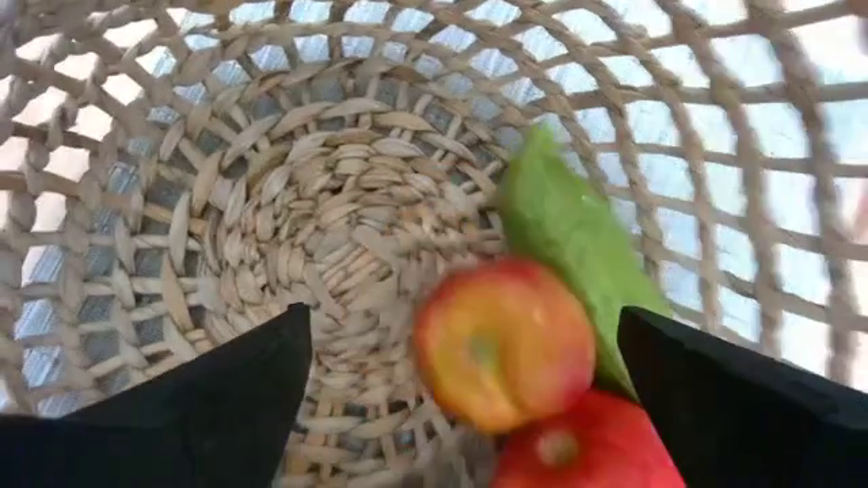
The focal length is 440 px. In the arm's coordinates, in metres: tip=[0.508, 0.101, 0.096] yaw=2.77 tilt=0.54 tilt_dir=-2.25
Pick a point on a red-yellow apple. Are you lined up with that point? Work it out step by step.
Red-yellow apple: at (502, 344)
Where the gripper would land: (432, 318)
Gap right in the picture ≈ 0.023 m
Gap up in the picture ≈ -0.010 m
Picture right, in the arm's axes = (cos(yaw), sin(yaw)) = (cos(2.77), sin(2.77)) = (-0.932, 0.363)
Picture up, in the arm's axes = (-sin(yaw), cos(yaw)) = (-0.363, -0.932)
Move = gap right * picture right + gap up * picture up = 0.023 * (-0.932, 0.363) + (-0.010) * (-0.363, -0.932) = (-0.018, 0.018) m
New position = tip + move = (0.508, 0.101) + (-0.018, 0.018) = (0.490, 0.119) m
Length of the move = sqrt((-0.018)^2 + 0.018^2) = 0.025 m
Lined up (within 0.02 m)? 0.025 >= 0.02, so no
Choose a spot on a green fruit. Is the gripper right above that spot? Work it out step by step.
Green fruit: at (570, 232)
Where the gripper would land: (432, 318)
Gap right in the picture ≈ 0.058 m
Gap up in the picture ≈ 0.034 m
Picture right, in the arm's axes = (cos(yaw), sin(yaw)) = (cos(2.77), sin(2.77)) = (-0.932, 0.363)
Picture up, in the arm's axes = (-sin(yaw), cos(yaw)) = (-0.363, -0.932)
Move = gap right * picture right + gap up * picture up = 0.058 * (-0.932, 0.363) + 0.034 * (-0.363, -0.932) = (-0.066, -0.011) m
New position = tip + move = (0.508, 0.101) + (-0.066, -0.011) = (0.442, 0.090) m
Length of the move = sqrt((-0.066)^2 + (-0.011)^2) = 0.067 m
Lined up (within 0.02 m)? 0.067 >= 0.02, so no
